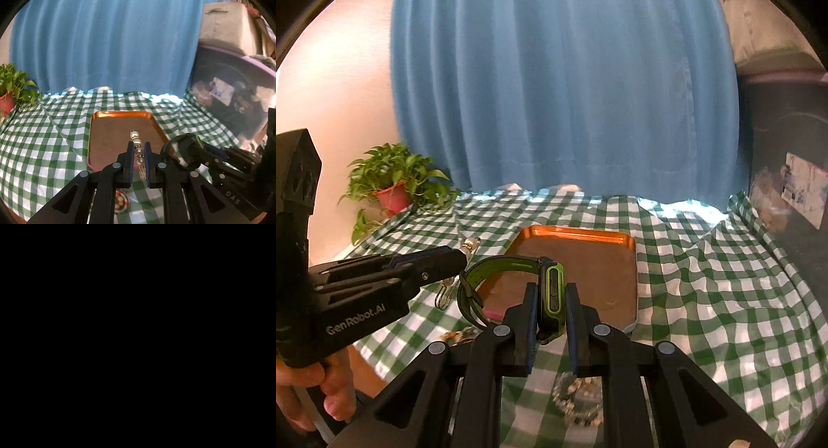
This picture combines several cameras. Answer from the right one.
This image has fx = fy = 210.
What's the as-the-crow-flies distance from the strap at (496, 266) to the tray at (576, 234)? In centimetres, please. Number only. 33.9
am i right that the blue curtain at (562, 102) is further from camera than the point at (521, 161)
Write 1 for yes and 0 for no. 0
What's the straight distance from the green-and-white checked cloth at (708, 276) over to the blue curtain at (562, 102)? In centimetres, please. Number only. 57.7
